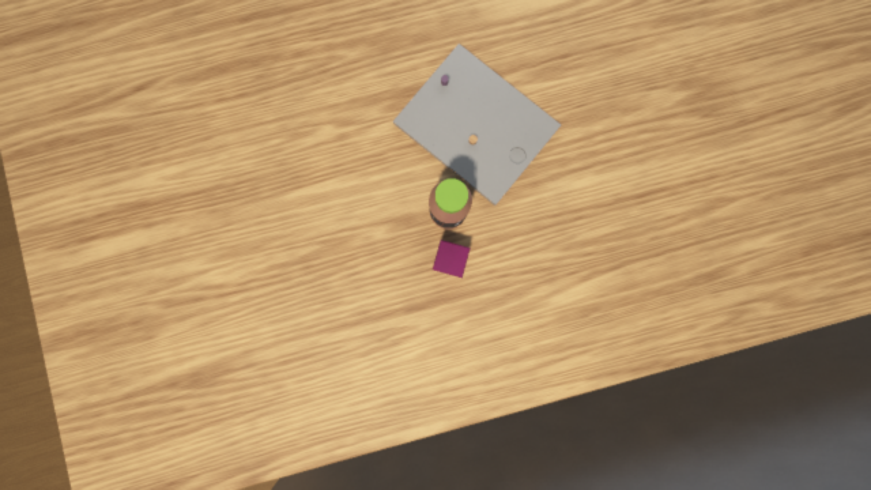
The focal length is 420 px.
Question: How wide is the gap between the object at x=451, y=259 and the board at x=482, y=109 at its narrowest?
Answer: 2 in

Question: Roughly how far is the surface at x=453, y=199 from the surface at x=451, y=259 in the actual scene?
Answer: 3 in

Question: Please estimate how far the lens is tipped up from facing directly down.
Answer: 4°

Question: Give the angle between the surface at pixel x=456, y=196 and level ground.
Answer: 0°

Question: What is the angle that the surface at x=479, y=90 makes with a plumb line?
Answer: 90°

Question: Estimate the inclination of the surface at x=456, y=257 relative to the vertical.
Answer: 90°

